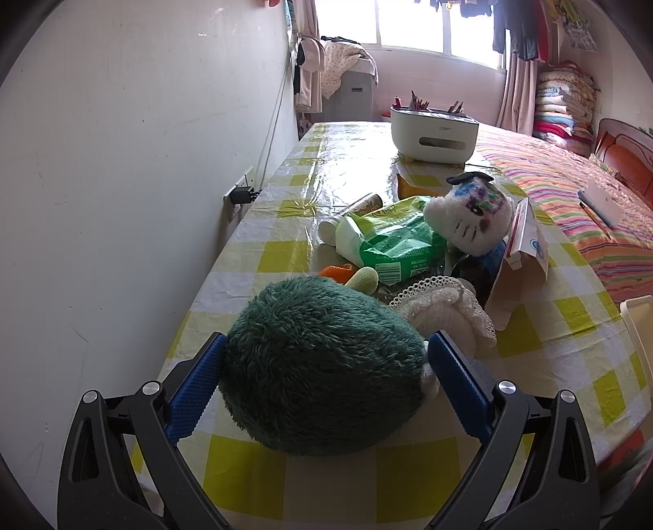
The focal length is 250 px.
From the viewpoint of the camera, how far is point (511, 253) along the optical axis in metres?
0.167

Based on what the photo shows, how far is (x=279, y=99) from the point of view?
109.8 centimetres

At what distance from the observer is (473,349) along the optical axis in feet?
0.469

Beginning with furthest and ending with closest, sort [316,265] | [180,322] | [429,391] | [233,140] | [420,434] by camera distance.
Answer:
[233,140] > [180,322] > [316,265] > [420,434] > [429,391]

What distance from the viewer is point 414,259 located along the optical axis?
0.198 meters

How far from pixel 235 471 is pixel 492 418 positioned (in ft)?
0.505

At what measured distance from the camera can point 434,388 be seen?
0.331ft

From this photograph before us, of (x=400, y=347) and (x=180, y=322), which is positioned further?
(x=180, y=322)

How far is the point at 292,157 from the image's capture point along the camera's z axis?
55.7 cm

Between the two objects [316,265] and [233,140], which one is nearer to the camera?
[316,265]

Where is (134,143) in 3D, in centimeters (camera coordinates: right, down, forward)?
(-34.0, -21.9, 30.4)

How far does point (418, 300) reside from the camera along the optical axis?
15.3 centimetres

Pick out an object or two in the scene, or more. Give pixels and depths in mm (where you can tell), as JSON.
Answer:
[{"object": "green plush toy", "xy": [318, 367], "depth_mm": 89}, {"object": "crumpled green packet", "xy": [392, 241], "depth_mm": 231}, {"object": "white plush cat", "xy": [469, 216], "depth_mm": 184}, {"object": "tipped paper cup", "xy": [359, 208]}, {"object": "checked table", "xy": [261, 253], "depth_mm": 285}, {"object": "socket", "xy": [249, 178], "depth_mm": 839}]

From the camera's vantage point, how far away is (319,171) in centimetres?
47.5

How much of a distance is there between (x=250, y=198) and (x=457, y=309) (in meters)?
0.676

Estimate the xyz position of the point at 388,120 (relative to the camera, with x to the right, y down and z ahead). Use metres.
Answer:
(0.600, -1.455, 2.133)

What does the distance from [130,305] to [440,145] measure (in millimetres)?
686

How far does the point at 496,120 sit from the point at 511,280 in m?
3.125
